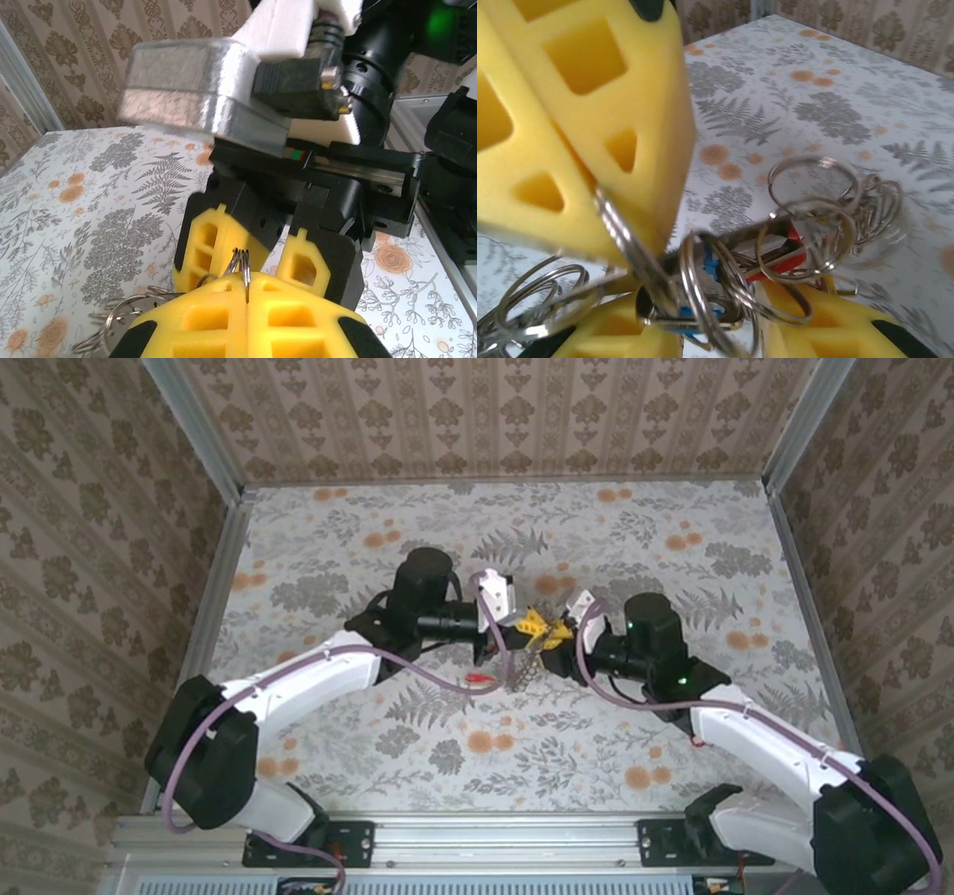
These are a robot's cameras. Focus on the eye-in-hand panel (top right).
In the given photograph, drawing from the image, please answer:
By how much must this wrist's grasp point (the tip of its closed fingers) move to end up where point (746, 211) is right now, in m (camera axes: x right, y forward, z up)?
(0.032, 0.234, -0.001)

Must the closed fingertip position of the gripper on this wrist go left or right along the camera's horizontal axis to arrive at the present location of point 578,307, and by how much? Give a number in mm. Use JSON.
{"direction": "left", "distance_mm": 34}

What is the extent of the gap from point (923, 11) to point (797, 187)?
1.305 ft

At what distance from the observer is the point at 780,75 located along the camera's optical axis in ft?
1.70

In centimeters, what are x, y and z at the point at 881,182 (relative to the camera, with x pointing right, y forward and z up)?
(18.7, 32.9, -0.5)

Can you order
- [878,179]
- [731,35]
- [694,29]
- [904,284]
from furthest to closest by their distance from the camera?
[694,29]
[731,35]
[878,179]
[904,284]

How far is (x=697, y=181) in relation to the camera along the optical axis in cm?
36.8

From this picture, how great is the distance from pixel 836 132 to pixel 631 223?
40.4 cm

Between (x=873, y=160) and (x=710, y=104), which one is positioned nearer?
(x=873, y=160)

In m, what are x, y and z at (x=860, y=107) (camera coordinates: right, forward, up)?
(0.212, 0.429, 0.105)

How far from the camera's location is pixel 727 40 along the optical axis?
651 mm

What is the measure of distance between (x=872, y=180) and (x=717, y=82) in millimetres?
313

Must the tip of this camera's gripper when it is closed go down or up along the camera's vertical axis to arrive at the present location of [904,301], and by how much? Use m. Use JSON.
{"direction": "down", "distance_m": 0.069}

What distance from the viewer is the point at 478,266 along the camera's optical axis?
1.049 feet

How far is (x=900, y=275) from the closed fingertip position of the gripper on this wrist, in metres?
0.24

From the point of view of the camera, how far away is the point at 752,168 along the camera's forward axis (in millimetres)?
371

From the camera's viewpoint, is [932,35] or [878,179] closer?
[878,179]

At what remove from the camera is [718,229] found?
316mm

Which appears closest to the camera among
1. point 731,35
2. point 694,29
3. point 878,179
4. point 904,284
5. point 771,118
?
point 904,284

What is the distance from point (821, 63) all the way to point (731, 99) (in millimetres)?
193

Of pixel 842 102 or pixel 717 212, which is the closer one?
pixel 717 212

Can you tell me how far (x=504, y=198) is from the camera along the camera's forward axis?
0.04 meters

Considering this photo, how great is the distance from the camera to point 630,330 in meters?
0.07

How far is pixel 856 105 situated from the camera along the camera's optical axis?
43.5cm

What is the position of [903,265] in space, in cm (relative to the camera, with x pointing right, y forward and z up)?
(17.1, 26.5, -8.0)

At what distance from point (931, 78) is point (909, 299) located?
0.38 m

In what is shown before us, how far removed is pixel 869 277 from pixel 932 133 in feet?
0.77
